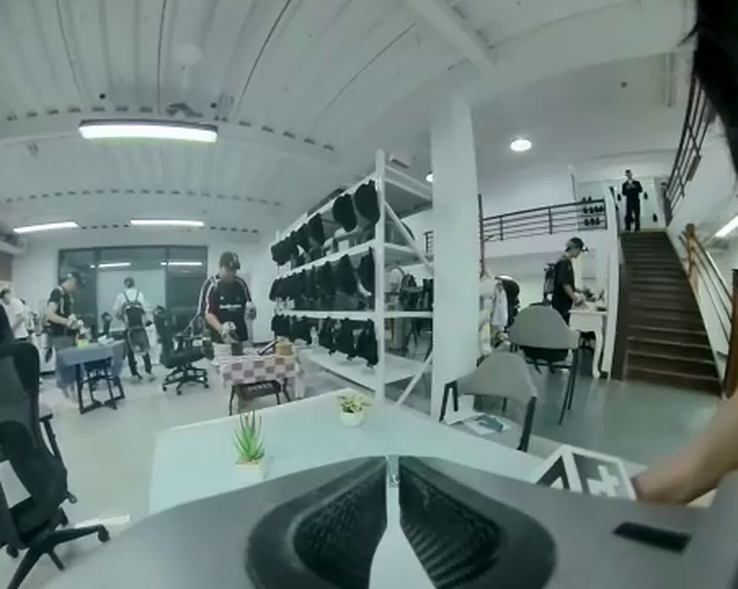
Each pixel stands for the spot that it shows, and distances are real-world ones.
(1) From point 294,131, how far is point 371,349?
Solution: 2.54 meters.
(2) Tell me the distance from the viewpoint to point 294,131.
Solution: 2.50 meters.
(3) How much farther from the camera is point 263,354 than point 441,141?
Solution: 0.43 meters.
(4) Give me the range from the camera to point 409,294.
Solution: 1.89 meters.
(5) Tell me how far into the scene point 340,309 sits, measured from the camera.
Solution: 2.12 meters.
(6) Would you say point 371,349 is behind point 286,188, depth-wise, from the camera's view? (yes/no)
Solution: No.
